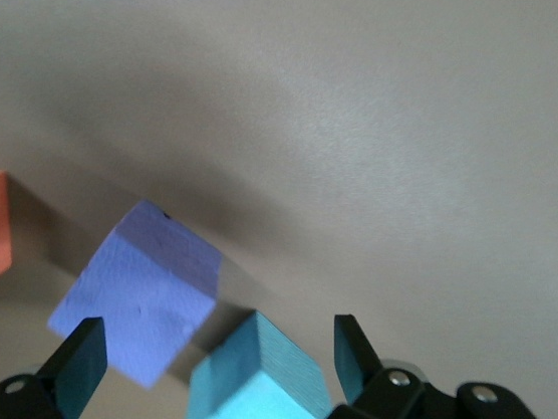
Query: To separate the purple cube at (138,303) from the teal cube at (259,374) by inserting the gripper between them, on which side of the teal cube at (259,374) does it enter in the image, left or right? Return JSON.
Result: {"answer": "left"}
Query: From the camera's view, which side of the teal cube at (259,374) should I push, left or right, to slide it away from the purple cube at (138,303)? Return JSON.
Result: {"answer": "left"}
